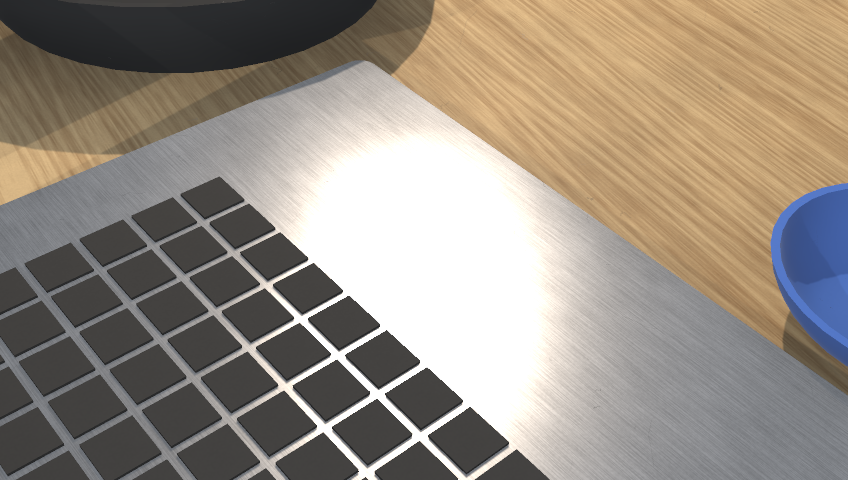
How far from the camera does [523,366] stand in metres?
0.30

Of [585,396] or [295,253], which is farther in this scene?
[295,253]

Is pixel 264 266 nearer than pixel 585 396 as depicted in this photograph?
No

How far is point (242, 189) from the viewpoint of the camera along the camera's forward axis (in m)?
0.36

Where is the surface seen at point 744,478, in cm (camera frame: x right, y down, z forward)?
(8.7, 6.5, 27.9)

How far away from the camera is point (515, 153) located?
0.40 m

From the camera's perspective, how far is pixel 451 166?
0.38 m

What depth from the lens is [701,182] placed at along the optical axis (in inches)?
15.51

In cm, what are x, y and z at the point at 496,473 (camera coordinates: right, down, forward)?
(2.0, 6.3, 27.5)

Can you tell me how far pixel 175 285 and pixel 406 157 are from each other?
10.2 cm

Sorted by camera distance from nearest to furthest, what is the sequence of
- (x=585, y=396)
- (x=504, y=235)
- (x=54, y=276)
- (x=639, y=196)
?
1. (x=585, y=396)
2. (x=54, y=276)
3. (x=504, y=235)
4. (x=639, y=196)

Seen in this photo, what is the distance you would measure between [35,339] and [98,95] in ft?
0.49

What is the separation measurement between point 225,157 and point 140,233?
48mm

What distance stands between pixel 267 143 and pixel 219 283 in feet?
0.25

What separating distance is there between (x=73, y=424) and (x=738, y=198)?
0.25 metres

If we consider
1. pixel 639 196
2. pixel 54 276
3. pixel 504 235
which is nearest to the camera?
pixel 54 276

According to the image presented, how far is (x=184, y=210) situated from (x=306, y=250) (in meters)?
0.05

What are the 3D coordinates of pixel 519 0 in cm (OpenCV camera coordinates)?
(4.6, -11.6, 49.4)

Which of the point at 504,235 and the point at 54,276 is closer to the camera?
the point at 54,276

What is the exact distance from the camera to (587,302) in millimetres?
326

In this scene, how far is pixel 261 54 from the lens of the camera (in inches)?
17.21

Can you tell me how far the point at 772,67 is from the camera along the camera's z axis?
1.501 ft

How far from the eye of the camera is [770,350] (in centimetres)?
31.4
